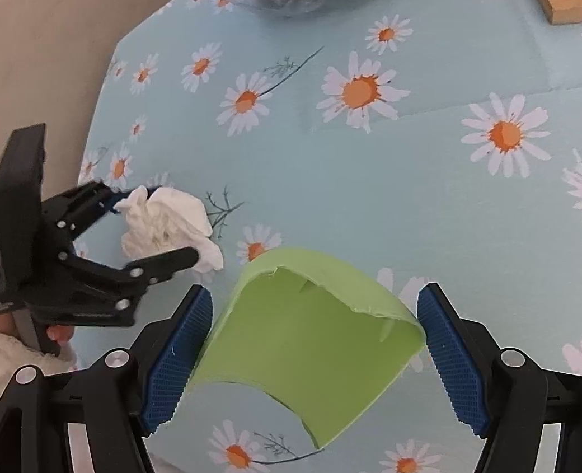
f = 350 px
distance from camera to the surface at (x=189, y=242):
10.2 inches
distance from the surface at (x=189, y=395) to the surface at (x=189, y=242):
5.2 inches
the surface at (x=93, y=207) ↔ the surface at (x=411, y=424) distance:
11.0 inches
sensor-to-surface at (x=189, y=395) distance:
10.4 inches
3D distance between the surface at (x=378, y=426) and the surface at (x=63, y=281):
8.5 inches
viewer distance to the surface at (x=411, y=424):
6.7 inches
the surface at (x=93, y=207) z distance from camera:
10.0 inches
